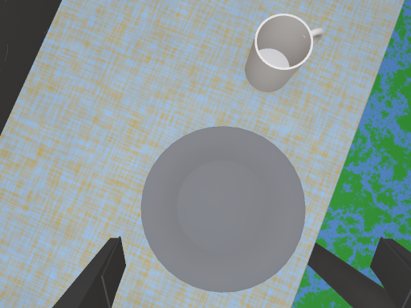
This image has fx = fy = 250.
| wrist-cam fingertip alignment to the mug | Right: 105 millimetres, up: 67 millimetres. |
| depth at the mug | 426 millimetres. |
